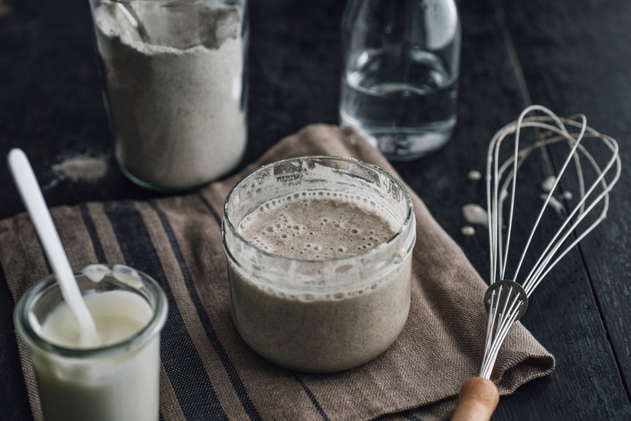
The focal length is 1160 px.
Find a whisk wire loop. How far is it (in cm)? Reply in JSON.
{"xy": [574, 222], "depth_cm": 70.6}
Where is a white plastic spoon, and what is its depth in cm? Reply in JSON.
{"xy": [52, 243], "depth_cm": 50.8}
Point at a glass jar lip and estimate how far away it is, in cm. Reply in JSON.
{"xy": [310, 261], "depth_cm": 54.1}
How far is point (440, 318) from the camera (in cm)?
62.2
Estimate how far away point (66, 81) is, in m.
0.868
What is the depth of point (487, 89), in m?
0.857
